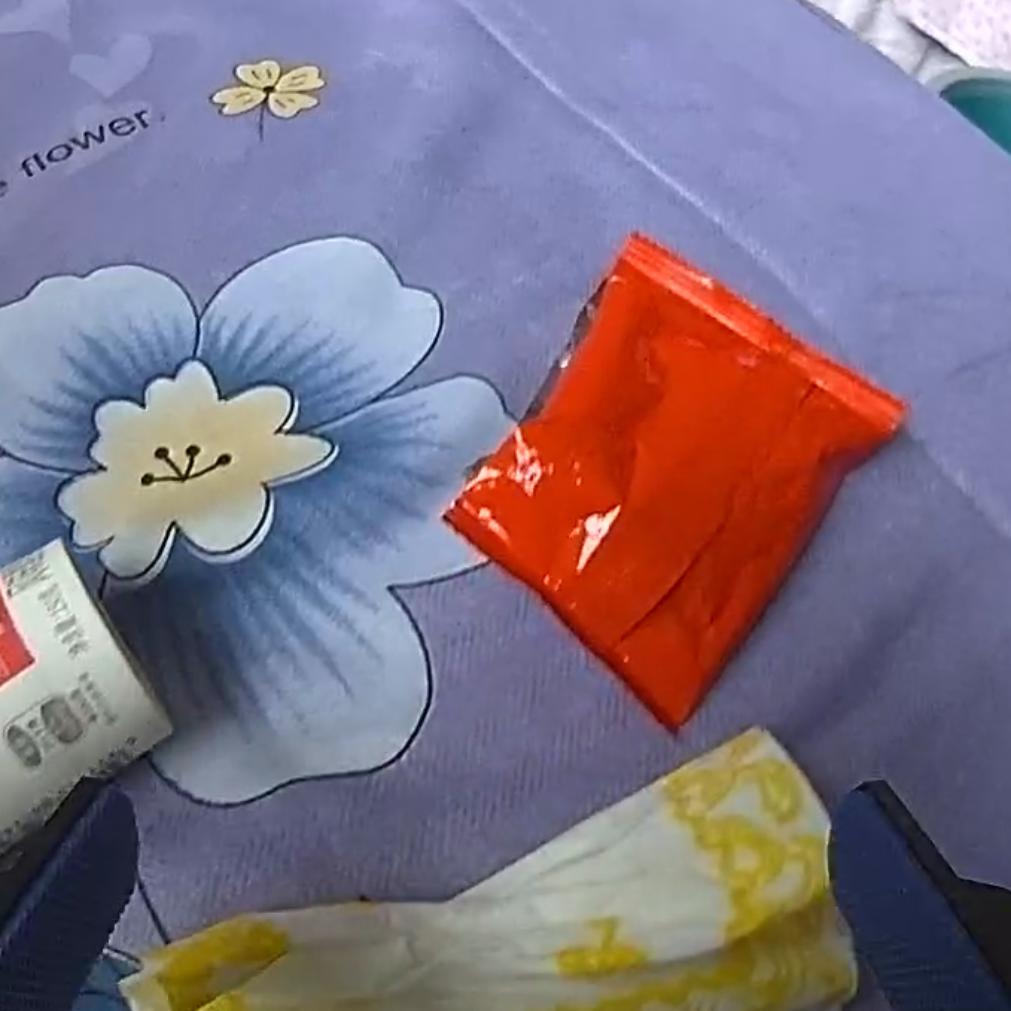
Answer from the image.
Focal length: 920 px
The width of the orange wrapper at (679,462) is 66 mm.
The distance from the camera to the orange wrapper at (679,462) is 192 mm.
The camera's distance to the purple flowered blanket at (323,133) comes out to 271 mm.
